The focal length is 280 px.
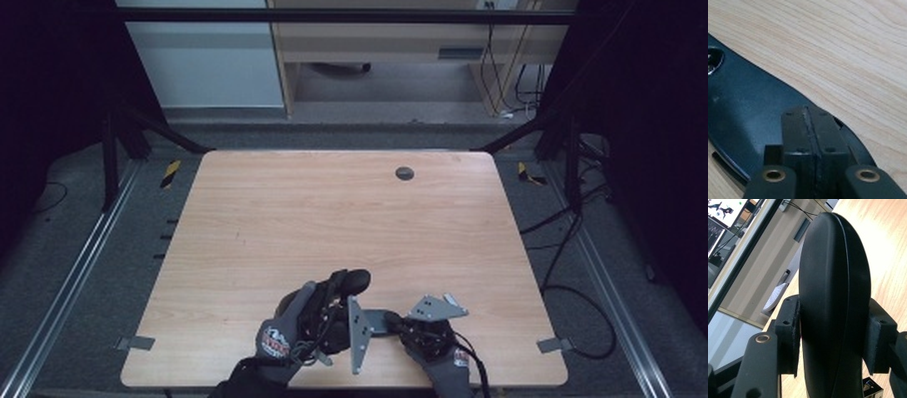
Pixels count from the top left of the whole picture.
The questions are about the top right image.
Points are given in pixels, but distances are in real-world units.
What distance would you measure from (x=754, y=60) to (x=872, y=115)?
0.079 metres

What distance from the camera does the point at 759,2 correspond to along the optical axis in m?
0.219

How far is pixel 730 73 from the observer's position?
0.145 m

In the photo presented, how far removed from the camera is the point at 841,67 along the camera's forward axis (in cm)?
16.7

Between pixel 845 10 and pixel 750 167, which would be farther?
pixel 845 10

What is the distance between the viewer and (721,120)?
126 millimetres

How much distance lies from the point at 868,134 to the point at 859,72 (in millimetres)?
42

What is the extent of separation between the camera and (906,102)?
14.7cm

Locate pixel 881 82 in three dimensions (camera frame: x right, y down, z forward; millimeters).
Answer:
(39, -9, 157)

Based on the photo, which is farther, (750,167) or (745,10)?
(745,10)

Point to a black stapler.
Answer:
(728, 102)

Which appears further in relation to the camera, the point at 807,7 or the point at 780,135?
the point at 807,7

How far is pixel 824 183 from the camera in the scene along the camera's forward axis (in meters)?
0.074

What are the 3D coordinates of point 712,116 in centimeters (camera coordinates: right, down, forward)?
(-4.4, 0.8, 12.8)

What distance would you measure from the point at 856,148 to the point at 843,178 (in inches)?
1.19

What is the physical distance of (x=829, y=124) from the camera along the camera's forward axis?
0.287 ft

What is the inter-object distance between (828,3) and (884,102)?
9.9 centimetres

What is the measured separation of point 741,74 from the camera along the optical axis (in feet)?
0.472
